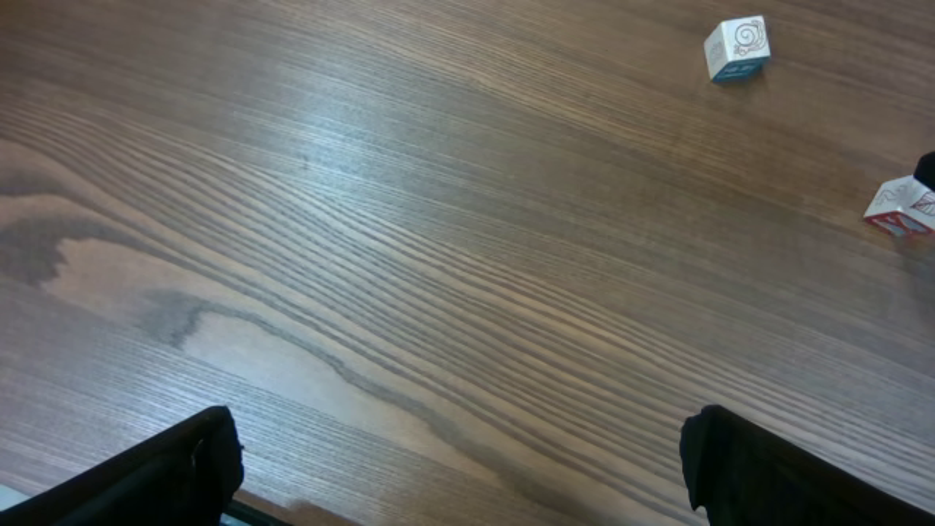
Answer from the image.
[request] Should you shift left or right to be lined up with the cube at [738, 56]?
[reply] From what I can see, right.
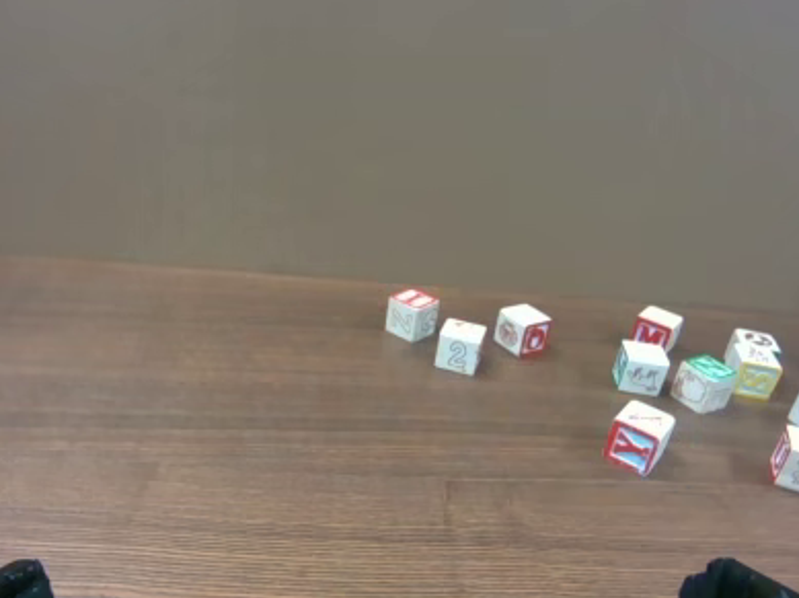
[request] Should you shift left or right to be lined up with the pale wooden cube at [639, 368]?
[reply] From what I can see, right.
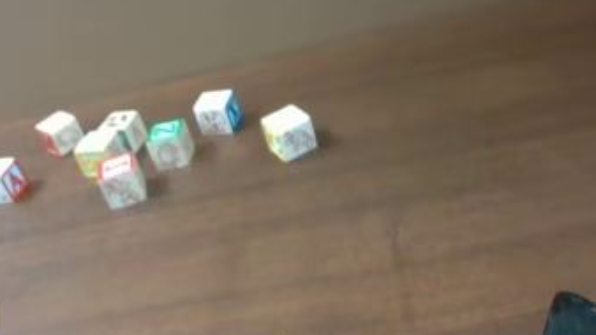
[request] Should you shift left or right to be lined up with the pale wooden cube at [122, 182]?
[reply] From what I can see, left.
